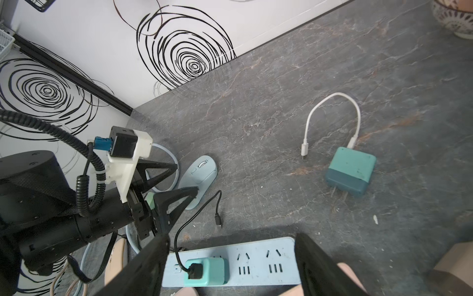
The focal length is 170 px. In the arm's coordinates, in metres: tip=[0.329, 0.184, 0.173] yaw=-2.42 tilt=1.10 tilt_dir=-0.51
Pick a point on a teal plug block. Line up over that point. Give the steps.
Teal plug block: at (352, 164)
Going straight down, the gripper lands at: (301, 248)
Offset right in the image ≈ 0.080 m
Offset up in the image ≈ 0.080 m
Image right, in the arm's axes = (cos(yaw), sin(yaw)) = (cos(-2.42), sin(-2.42)) = (-0.751, -0.661)
Image up, in the arm's axes = (-sin(yaw), cos(yaw)) = (0.661, -0.751)
Move = offset right · image right + offset up · image up = 0.080 · (-0.751, -0.661) + 0.080 · (0.661, -0.751) = (-0.007, -0.113) m
Target = tip + move = (0.329, 0.184) + (-0.007, -0.113) = (0.322, 0.071) m
Length of the move = √((-0.007)² + (-0.113)²) = 0.113 m
Already lined up (within 0.02 m)? 0.113 ≥ 0.02, so no
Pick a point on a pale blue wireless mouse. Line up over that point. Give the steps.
Pale blue wireless mouse: at (199, 176)
Going straight down, the gripper lands at: (301, 248)
Offset right in the image ≈ -0.159 m
Offset up in the image ≈ 0.112 m
Image right, in the arm's axes = (cos(yaw), sin(yaw)) = (cos(-2.42), sin(-2.42)) = (-0.751, -0.661)
Image up, in the arm's axes = (-sin(yaw), cos(yaw)) = (0.661, -0.751)
Move = offset right · image right + offset up · image up = -0.159 · (-0.751, -0.661) + 0.112 · (0.661, -0.751) = (0.193, 0.021) m
Target = tip + move = (0.329, 0.184) + (0.193, 0.021) = (0.522, 0.205) m
Length of the move = √(0.193² + 0.021²) = 0.194 m
Already lined up (within 0.02 m)? 0.194 ≥ 0.02, so no
